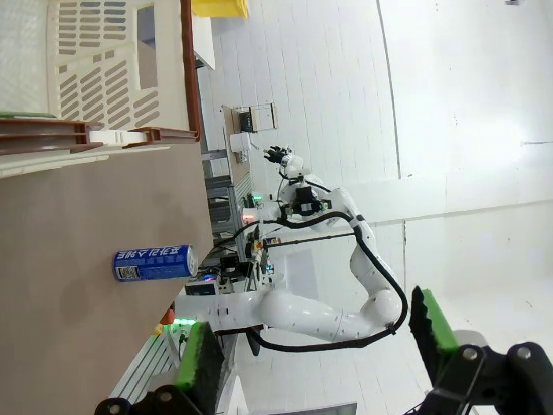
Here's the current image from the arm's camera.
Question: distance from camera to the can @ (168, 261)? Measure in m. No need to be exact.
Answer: 0.54 metres

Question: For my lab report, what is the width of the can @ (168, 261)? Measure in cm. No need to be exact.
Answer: 5 centimetres

